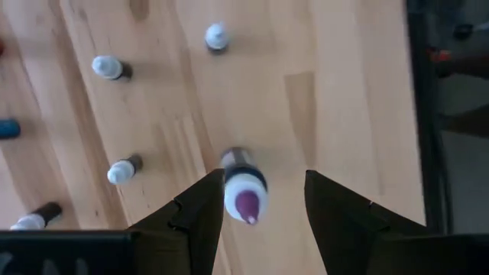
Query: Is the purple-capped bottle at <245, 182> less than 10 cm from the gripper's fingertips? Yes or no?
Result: yes
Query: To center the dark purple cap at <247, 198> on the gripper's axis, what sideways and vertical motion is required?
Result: left: 1.0 cm, down: 2.7 cm
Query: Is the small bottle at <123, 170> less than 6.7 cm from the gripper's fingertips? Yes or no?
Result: no
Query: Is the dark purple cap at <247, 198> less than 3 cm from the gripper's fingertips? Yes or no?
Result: no
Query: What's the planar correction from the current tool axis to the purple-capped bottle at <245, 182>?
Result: left: 1.1 cm, down: 2.2 cm
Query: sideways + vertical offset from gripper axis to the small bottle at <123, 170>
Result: left: 11.1 cm, down: 3.7 cm
